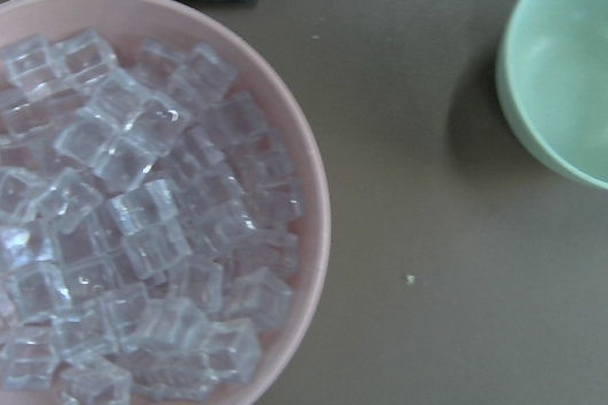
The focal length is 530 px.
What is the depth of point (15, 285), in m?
0.258
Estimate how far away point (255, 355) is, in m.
0.236
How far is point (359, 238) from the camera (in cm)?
32.0
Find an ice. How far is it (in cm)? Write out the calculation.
Pixel: (28, 360)
Opposite edges: (27, 389), (29, 325)
Size in the image = √((29 − 27)² + (389 − 325)²) = 64 px
True size ≈ 2.9 cm
Depth = focal length × true size / size in the image = 530 × 2.9 / 64 = 24.0 cm
